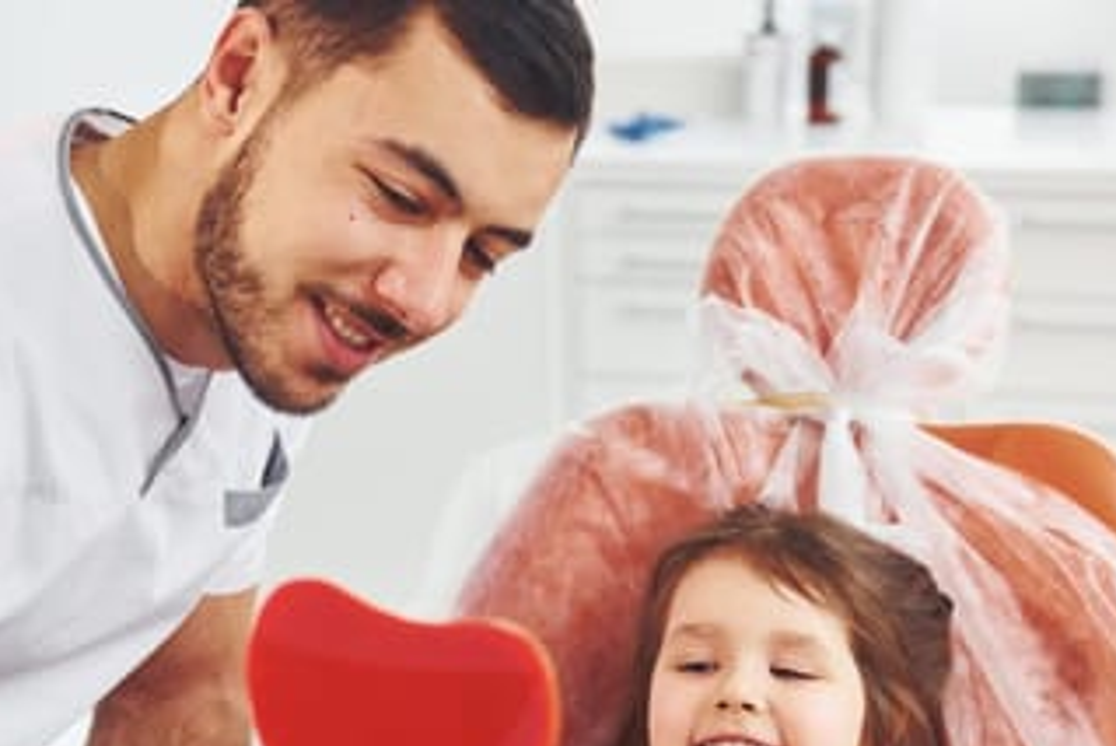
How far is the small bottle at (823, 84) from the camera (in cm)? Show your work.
Endpoints: (826, 43), (820, 126)
Actual size ~ 11.8 cm
Size in pixels = sqrt((826 - 820)**2 + (126 - 43)**2) = 83 px
Focal length ~ 1880 px
Depth = focal length * actual size / size in pixels = 1880 * 11.8 / 83 = 267.3 cm
